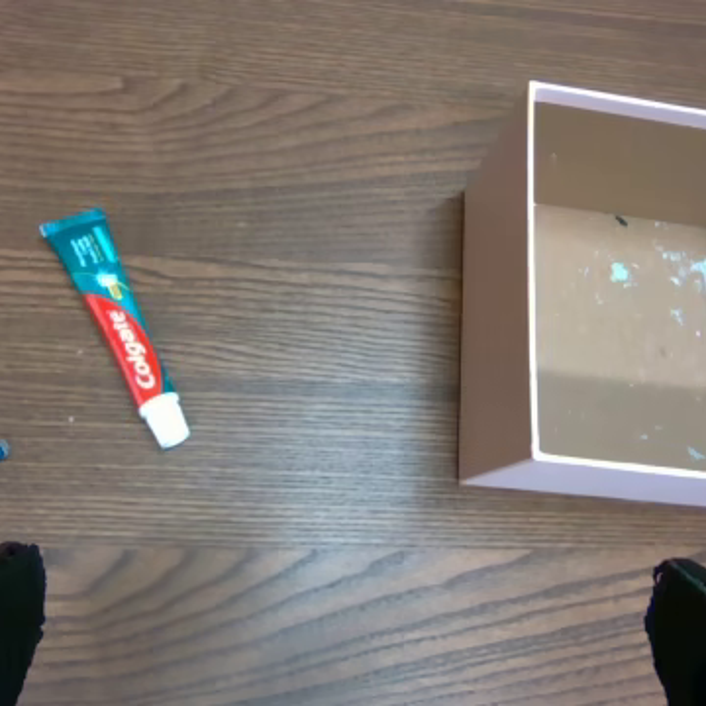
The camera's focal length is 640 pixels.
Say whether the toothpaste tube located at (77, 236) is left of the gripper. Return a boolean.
true
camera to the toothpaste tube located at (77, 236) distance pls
Estimated at 351 millimetres.
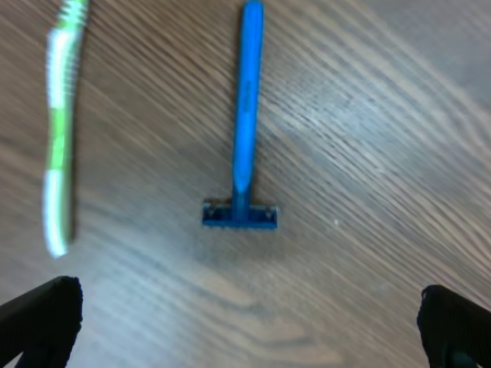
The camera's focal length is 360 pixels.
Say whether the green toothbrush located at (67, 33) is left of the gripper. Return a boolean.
true
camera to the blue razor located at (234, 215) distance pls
Estimated at 183 millimetres.
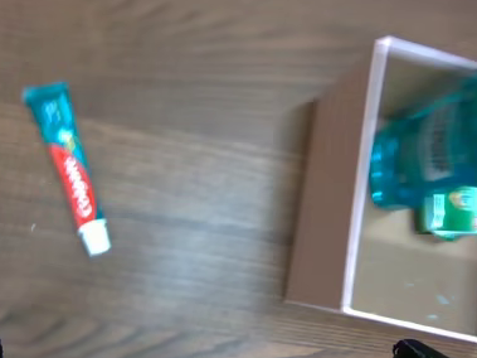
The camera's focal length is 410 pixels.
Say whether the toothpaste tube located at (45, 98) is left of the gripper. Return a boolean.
true
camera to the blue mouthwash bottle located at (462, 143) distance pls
Estimated at 257 millimetres.
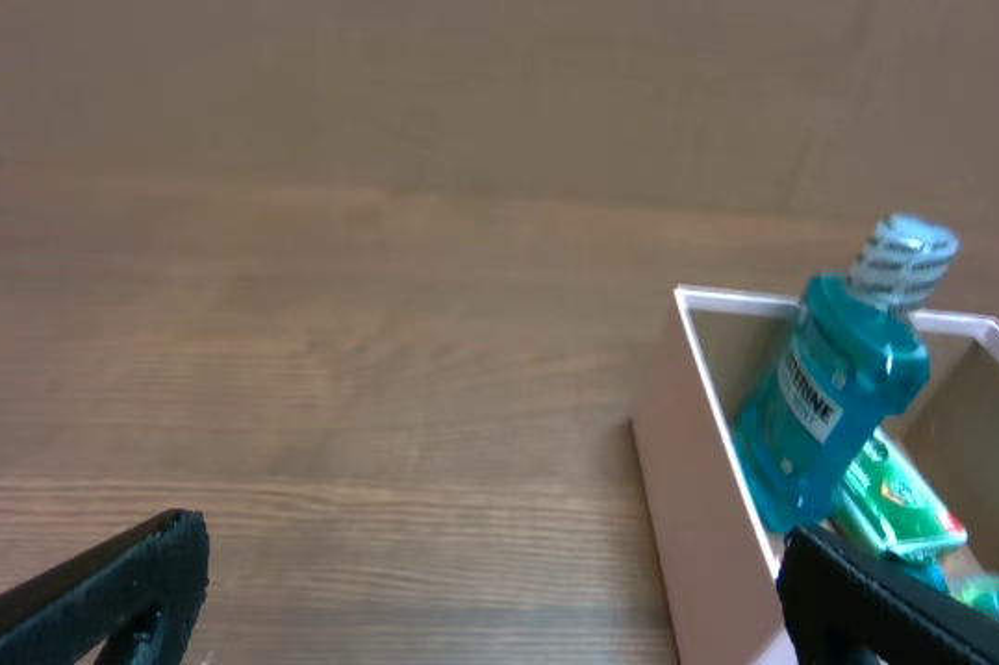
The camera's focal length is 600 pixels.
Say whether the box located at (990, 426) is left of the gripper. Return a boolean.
false
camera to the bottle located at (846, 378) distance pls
Estimated at 268 millimetres.
